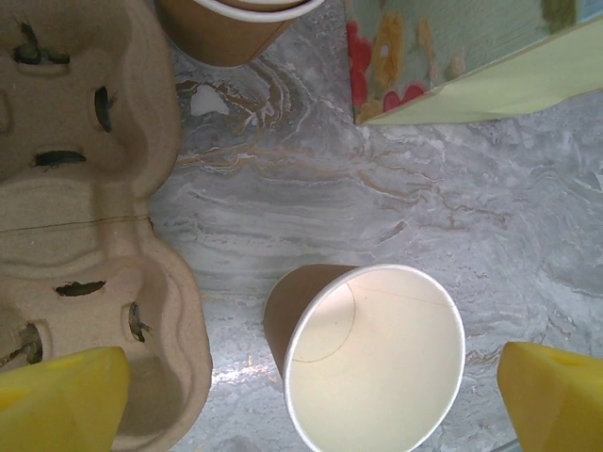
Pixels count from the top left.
**Question:** my fingertips and the paper cup at (x=367, y=341), less than 10 centimetres apart? Yes or no?
**Answer:** No.

**Question:** In image space from the wrist cam, does the gripper go up or down toward the brown cardboard cup carrier at (x=82, y=159)? Answer in a sentence.
**Answer:** Seen from the hand camera, aiming at the brown cardboard cup carrier at (x=82, y=159) calls for a shift up.

**Question:** how far left or right do the fingers have to go to be in line with the brown cardboard cup carrier at (x=82, y=159)
Answer in a sentence.
**Answer:** I need to move sideways to line up with the brown cardboard cup carrier at (x=82, y=159), and the move is 11.1 centimetres to the left.

